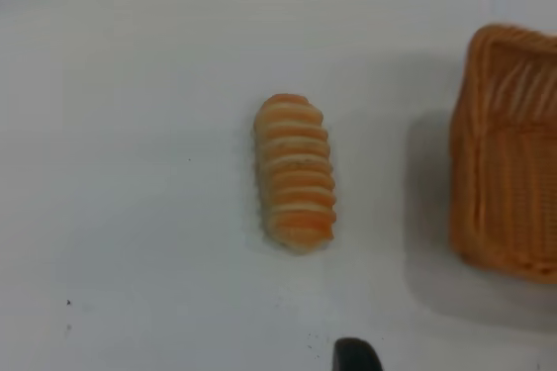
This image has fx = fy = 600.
The width of the bread at pixel (294, 166) is 0.062m.
